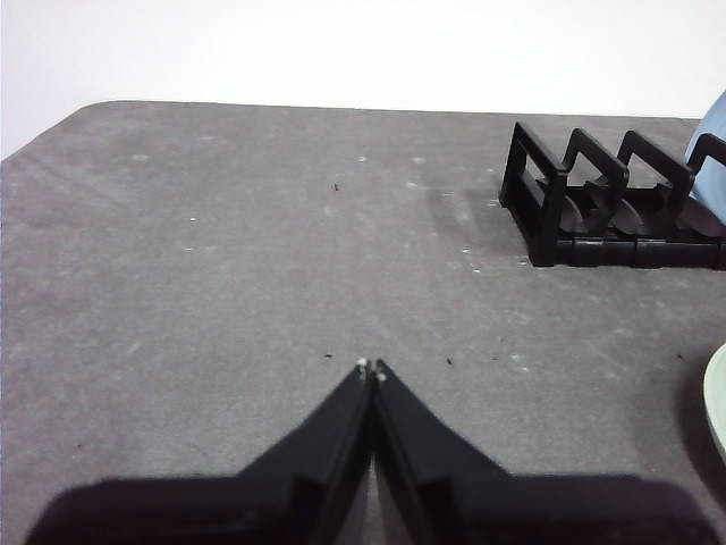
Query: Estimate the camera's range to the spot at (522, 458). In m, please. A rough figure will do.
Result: It's about 0.25 m away.
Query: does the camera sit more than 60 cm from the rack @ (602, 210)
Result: No
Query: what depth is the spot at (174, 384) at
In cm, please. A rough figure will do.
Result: It's about 28 cm away.
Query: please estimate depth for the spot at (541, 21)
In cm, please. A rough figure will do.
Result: 70 cm.
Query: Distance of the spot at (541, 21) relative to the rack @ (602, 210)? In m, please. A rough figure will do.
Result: My estimate is 0.41 m.
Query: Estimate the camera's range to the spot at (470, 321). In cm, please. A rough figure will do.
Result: The camera is 34 cm from the spot at (470, 321).
